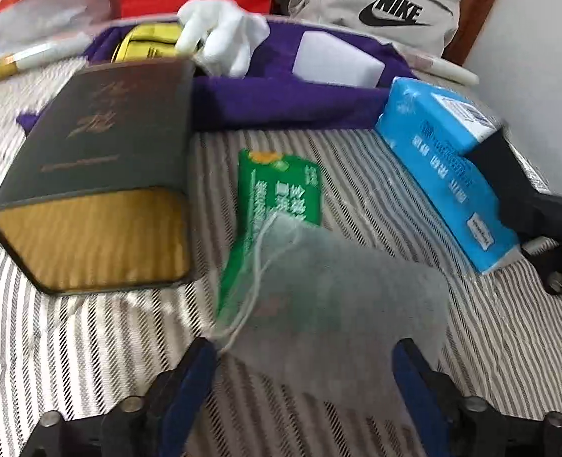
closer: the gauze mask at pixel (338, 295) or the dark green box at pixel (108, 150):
The dark green box.
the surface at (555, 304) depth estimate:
7 inches.
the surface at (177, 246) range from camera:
4 inches.
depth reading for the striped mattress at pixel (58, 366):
4 inches.
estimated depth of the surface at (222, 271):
6 inches.
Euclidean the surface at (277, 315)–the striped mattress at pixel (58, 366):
4 inches.
